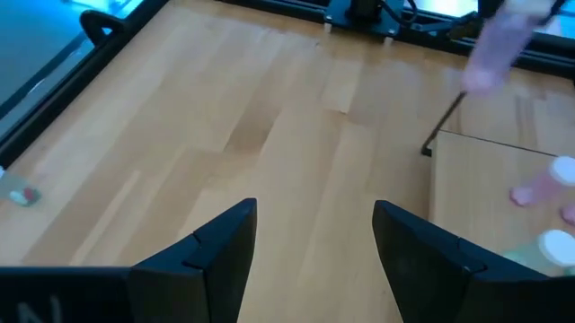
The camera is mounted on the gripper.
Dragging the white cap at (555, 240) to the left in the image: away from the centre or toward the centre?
toward the centre
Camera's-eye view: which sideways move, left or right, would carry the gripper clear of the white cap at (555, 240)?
left
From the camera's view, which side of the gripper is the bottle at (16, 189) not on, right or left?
right
